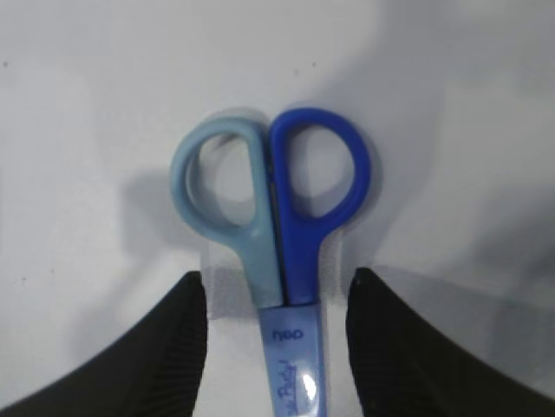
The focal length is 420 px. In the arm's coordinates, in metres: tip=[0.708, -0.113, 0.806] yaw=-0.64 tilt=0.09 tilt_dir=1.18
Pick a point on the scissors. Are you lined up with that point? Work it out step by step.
Scissors: pixel (290, 261)
Spot straight below the gripper: (275, 281)
Offset right in the picture: about 0.004 m
Offset up in the picture: about 0.007 m
Picture right, in the arm's axes = (cos(yaw), sin(yaw)) = (cos(-0.64), sin(-0.64)) = (0.802, -0.597)
Picture up, in the arm's axes = (-sin(yaw), cos(yaw)) = (0.597, 0.802)
Move = offset right * picture right + offset up * picture up = 0.004 * (0.802, -0.597) + 0.007 * (0.597, 0.802) = (0.007, 0.003) m
Goal = tip + move = (0.708, -0.113) + (0.007, 0.003) = (0.715, -0.110) m
Length of the move = sqrt(0.007^2 + 0.003^2) = 0.008 m
Lined up (within 0.02 m)? 0.008 < 0.02, so yes
